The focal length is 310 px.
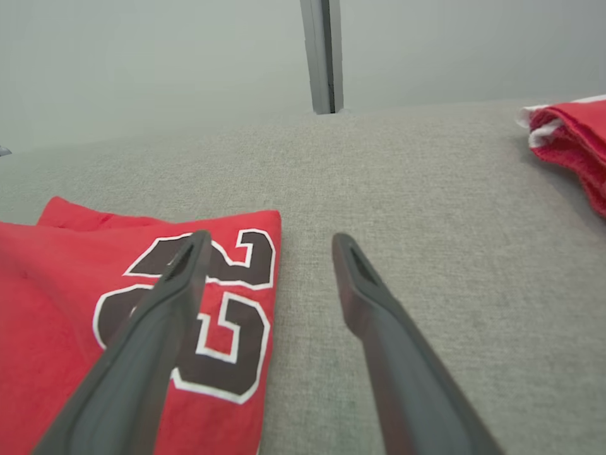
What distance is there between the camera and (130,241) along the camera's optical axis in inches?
6.85

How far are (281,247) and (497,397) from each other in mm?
128

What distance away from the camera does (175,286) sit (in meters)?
0.076

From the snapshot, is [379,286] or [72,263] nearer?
[379,286]

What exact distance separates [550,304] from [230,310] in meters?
0.150

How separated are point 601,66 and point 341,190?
0.611 metres

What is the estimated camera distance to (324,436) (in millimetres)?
124

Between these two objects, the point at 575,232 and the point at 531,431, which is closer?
the point at 531,431

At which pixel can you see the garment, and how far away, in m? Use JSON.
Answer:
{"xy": [30, 328], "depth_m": 0.138}

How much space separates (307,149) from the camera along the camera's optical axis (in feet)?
0.962

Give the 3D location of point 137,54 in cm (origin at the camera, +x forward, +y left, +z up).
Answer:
(61.3, 34.8, 36.6)

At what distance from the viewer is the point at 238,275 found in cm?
14.8

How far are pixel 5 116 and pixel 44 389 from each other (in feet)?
3.344

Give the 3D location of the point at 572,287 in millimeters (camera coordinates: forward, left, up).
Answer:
(160, -132, -30)

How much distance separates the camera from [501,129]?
281mm

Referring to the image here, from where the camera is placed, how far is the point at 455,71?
578mm

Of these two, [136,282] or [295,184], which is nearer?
[136,282]

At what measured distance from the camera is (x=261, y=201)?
23.7 centimetres
